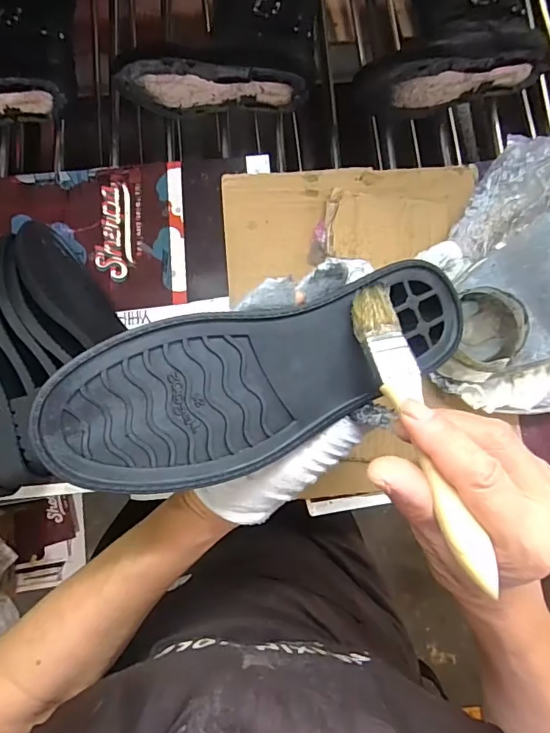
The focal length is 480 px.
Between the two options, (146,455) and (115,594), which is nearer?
(146,455)

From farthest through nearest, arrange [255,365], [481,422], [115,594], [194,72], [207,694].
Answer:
[194,72], [115,594], [255,365], [481,422], [207,694]

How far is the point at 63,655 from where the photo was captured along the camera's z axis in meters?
0.275

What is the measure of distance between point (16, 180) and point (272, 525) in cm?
44.8

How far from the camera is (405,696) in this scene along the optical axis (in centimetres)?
24.0

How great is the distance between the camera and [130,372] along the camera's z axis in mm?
220

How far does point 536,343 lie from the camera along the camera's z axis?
400 millimetres

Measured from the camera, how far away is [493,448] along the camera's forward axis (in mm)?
204

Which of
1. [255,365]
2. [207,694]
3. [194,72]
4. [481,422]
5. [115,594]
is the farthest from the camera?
[194,72]

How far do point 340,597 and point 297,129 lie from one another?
69.5cm

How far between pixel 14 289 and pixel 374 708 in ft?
1.258

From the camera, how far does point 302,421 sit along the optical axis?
0.246 metres

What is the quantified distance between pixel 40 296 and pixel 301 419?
0.272m

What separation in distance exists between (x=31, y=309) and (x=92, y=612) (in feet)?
0.800

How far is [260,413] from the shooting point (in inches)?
9.52

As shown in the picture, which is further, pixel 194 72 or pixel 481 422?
pixel 194 72

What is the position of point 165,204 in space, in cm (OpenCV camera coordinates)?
(-11.2, -16.6, 49.1)

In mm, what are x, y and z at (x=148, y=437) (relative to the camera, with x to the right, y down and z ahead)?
(-60, 33, 224)

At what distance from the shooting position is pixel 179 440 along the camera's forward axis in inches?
9.05

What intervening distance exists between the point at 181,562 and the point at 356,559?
0.865 ft

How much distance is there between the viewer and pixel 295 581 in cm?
41.4

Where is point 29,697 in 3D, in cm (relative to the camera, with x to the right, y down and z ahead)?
(-14.0, 18.8, 27.0)
